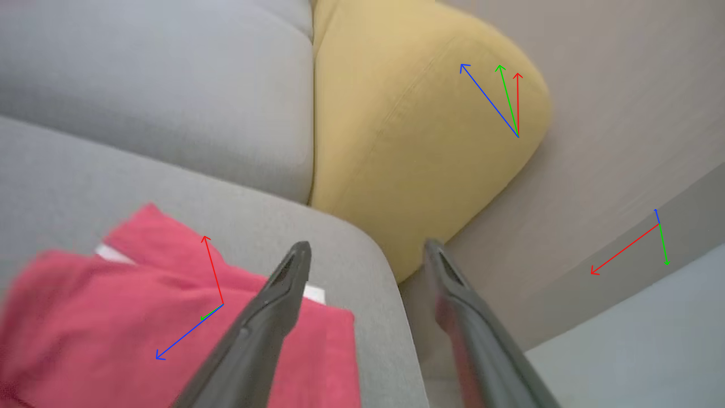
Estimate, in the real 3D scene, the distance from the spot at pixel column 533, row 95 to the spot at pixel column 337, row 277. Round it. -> 41 cm
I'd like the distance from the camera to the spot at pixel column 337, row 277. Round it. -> 35 cm
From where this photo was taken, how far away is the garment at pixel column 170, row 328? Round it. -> 15 cm
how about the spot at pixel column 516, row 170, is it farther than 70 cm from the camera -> no
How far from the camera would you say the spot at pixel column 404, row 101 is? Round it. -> 40 cm
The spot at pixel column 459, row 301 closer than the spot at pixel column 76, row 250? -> yes
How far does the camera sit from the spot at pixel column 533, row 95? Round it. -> 43 cm
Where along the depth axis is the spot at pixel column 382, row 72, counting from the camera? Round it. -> 42 cm
